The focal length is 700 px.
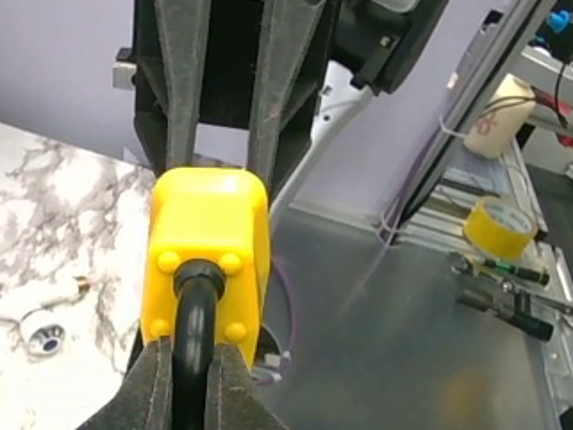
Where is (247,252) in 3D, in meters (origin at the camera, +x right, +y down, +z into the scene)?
(-0.009, 0.008, 0.149)

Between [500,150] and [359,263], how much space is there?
17.54 inches

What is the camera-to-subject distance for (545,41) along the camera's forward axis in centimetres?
133.1

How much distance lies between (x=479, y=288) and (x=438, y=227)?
123 mm

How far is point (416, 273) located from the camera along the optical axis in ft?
3.142

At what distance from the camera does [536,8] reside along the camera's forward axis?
777 millimetres

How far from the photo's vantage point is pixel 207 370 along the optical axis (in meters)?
0.125

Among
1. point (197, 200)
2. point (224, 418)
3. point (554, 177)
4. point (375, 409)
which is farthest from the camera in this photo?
point (554, 177)

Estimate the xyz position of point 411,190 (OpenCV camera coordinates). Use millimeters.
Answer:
(162, -31, 944)

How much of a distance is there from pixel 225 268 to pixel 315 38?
109 mm

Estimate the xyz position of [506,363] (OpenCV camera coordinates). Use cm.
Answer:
(27.6, 18.8, 89.4)

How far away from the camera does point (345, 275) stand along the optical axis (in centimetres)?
90.6

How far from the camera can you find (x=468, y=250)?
40.56 inches

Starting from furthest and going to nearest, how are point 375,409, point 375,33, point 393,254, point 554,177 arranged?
1. point 554,177
2. point 393,254
3. point 375,409
4. point 375,33

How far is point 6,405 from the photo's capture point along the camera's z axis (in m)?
0.612

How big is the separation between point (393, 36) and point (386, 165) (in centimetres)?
37.9

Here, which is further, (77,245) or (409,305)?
(409,305)

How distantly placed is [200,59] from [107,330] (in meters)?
0.555

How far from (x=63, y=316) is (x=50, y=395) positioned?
9.4 centimetres

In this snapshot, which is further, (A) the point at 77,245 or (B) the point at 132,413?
(A) the point at 77,245

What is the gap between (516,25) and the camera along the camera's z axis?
0.792 meters

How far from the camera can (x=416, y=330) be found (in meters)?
0.877

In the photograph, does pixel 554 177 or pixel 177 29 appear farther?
pixel 554 177
